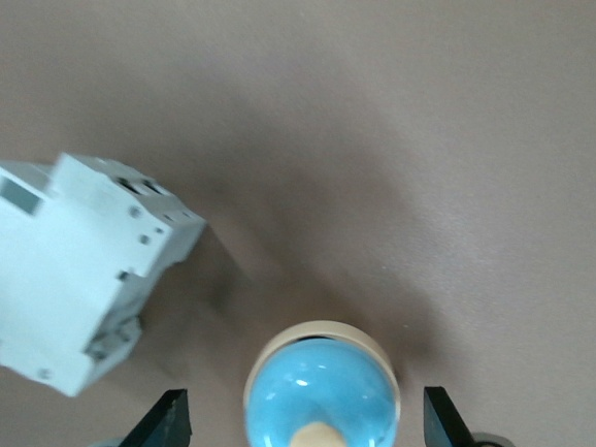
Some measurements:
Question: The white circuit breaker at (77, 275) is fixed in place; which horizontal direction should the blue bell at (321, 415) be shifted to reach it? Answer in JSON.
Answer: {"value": "left"}

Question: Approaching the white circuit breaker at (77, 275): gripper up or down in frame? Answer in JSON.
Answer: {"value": "up"}

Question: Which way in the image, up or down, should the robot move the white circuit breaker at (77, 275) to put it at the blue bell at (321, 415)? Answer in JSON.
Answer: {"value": "down"}

